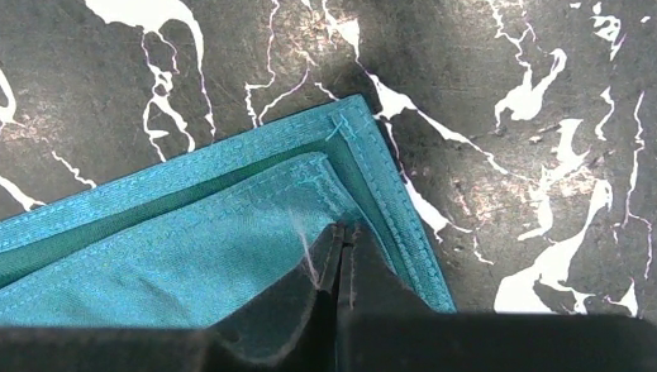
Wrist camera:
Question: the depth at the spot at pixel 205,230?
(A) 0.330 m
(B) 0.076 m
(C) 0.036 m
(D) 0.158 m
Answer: D

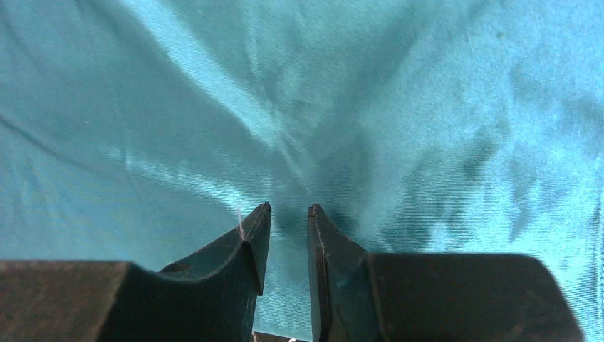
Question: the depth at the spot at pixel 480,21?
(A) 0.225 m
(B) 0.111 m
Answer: B

